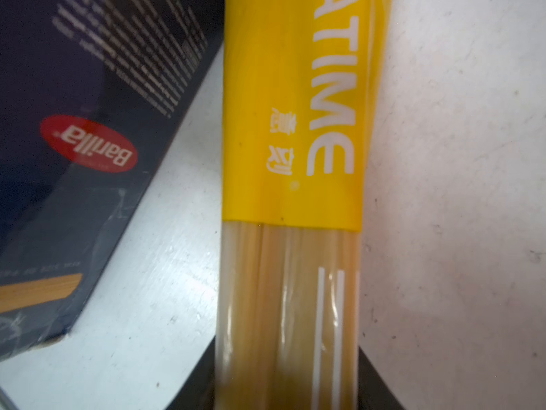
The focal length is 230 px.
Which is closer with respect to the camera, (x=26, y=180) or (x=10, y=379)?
(x=26, y=180)

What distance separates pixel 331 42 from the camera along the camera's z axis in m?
0.078

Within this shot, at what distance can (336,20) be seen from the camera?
7.9cm

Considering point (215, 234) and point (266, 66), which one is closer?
point (266, 66)

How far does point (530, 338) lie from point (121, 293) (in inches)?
7.41

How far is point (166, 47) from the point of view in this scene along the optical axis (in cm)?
9.8

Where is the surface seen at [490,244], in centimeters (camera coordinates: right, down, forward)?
(9.5, 1.6, 9.8)

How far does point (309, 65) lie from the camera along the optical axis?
0.079m

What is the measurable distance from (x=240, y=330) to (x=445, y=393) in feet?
0.311

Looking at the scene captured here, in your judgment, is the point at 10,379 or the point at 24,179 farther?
the point at 10,379

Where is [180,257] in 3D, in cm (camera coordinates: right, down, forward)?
(-4.8, 2.5, 12.0)

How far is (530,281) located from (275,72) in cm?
13.1

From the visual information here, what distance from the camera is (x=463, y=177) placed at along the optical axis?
103mm

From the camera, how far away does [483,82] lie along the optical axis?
10.6cm

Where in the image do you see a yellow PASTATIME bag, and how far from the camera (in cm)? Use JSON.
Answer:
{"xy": [283, 142], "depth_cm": 7.6}

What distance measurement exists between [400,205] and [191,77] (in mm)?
120

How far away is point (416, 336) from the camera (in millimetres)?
99

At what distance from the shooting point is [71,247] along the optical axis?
9.8 centimetres
